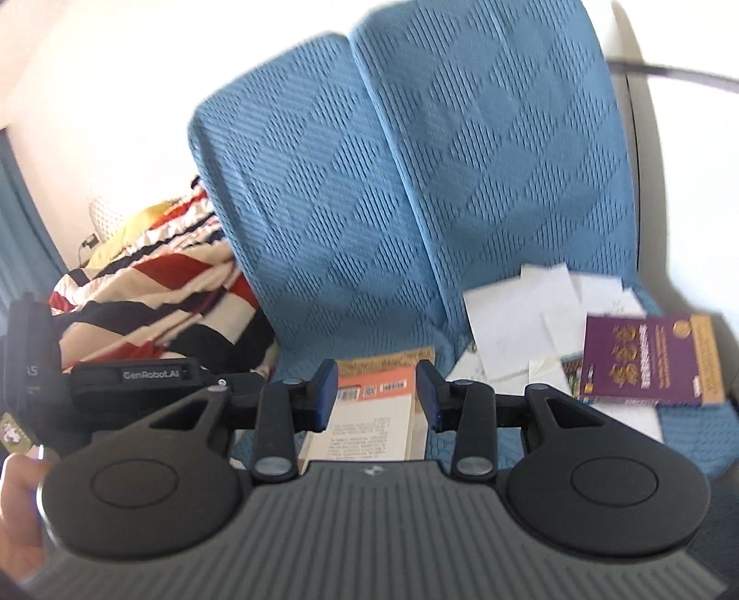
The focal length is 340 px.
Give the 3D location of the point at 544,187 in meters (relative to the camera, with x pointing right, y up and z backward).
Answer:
(0.242, 0.143, -0.437)

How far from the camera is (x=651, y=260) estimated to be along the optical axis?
1.733ft

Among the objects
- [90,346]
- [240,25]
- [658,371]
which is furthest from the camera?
[240,25]

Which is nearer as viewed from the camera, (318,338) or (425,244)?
(425,244)

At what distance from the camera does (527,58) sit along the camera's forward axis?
35.4 cm

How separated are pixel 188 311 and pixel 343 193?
1.267 ft

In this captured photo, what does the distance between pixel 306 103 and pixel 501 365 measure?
1.586ft

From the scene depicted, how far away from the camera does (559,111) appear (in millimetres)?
381

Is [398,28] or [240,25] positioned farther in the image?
[240,25]

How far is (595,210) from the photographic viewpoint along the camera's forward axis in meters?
0.442

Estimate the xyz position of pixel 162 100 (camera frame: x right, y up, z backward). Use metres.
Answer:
(-1.125, 0.981, -1.349)

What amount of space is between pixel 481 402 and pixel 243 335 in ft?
2.053

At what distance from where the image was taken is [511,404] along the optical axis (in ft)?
0.286

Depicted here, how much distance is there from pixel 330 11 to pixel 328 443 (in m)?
1.555

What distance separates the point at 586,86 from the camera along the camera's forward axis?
0.352 meters

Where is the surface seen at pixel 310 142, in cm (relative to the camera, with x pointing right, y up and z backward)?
(-10.2, 22.3, -48.9)

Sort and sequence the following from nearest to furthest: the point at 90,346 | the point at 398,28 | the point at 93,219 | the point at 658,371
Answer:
the point at 658,371 < the point at 398,28 < the point at 90,346 < the point at 93,219

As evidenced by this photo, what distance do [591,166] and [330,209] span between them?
0.411 meters

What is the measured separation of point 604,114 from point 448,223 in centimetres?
29.4

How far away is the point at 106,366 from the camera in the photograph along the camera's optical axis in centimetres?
14.9

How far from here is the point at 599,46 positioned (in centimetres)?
31.4

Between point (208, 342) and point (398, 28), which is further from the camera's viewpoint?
point (208, 342)

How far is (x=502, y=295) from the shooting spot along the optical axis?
53.2 cm
